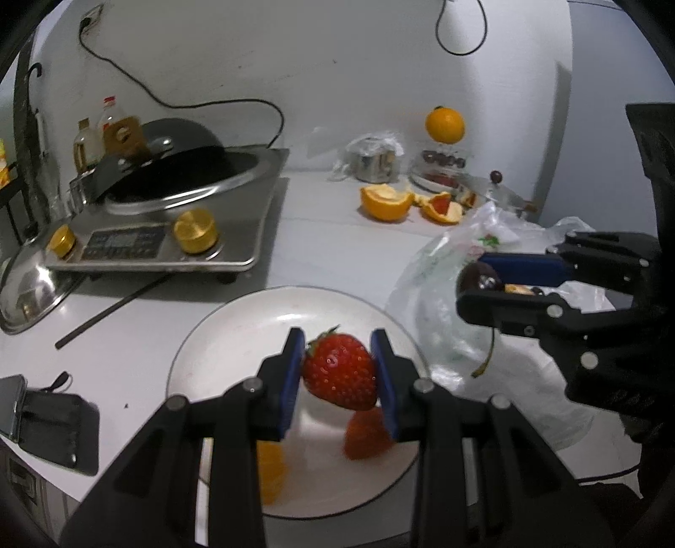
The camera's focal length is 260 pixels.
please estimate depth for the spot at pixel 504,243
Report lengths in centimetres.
Approximately 28.9 centimetres.

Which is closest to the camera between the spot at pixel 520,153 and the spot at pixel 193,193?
The spot at pixel 193,193.

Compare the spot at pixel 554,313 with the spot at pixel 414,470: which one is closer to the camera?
Should be the spot at pixel 554,313.

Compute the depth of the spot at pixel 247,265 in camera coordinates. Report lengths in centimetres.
Close to 20.7 centimetres.

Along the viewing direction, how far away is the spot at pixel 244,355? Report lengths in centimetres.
About 19.6 centimetres from the camera.

